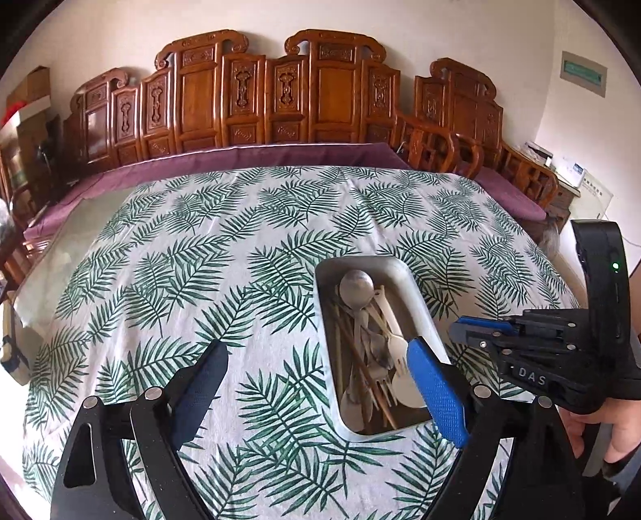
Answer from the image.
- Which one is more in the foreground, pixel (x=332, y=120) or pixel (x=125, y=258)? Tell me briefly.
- Pixel (x=125, y=258) is the nearer one.
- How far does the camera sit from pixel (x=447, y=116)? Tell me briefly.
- Looks like 116 centimeters.
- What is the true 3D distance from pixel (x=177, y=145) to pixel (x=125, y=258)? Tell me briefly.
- I'd say 102 centimeters.
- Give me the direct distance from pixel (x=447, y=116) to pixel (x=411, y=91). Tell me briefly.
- I'd say 26 centimeters.
